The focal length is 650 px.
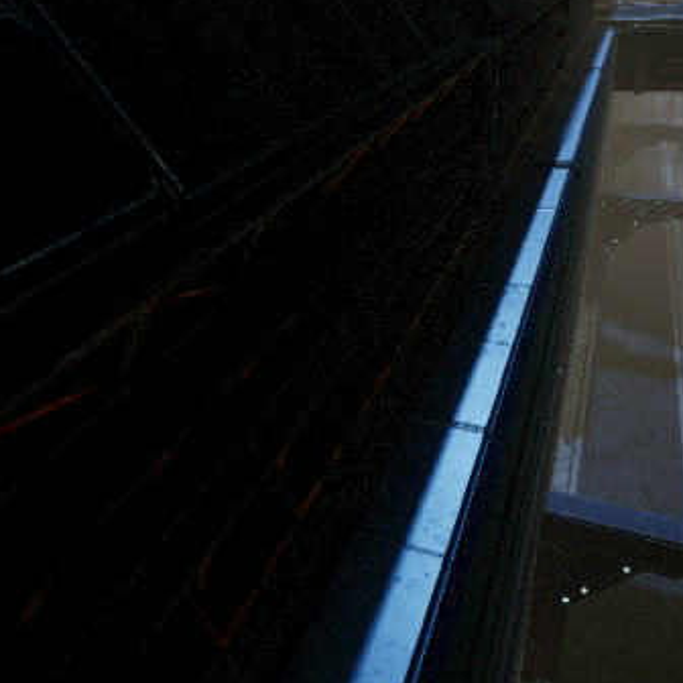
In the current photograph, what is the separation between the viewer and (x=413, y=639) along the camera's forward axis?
2.12 meters

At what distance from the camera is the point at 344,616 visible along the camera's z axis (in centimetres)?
219

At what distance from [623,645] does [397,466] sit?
15.1 m

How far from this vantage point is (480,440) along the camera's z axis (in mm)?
2929

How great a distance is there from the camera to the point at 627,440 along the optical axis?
21090 mm

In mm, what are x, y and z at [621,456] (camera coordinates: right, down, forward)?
(8454, 3455, 20458)

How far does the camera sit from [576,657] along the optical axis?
49.0ft

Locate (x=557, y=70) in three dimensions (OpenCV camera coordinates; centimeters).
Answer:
(302, -382, 914)

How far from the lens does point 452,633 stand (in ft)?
7.30

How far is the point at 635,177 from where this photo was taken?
1707 inches

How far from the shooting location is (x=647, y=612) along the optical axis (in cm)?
1585

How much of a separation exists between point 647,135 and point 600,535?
30036 mm

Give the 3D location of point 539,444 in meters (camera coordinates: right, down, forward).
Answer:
(2.00, 1.03, 6.78)

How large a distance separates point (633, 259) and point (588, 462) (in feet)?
52.6

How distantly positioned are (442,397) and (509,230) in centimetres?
227

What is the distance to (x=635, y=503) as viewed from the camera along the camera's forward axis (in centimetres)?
1879

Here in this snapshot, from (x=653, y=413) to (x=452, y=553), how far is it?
22108mm

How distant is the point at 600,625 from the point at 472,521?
50.0 feet
